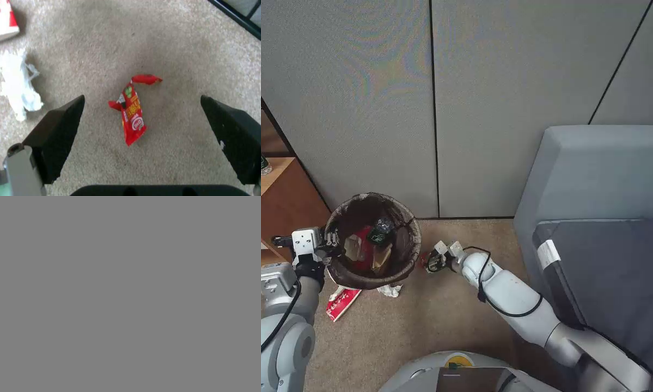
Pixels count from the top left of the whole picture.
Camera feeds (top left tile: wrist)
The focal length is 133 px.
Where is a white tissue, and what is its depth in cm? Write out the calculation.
Pixel: (17, 87)
Opposite edges: (15, 52), (24, 119)
Size in the image = √((24 − 15)² + (119 − 52)²) = 68 px
True size ≈ 11.8 cm
Distance from the camera = focal length × true size / size in the image = 133 × 11.8 / 68 = 23.1 cm
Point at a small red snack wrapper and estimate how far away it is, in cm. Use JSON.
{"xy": [131, 109], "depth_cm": 21.7}
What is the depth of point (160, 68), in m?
0.253
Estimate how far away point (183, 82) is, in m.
0.241
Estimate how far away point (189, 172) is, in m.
0.193
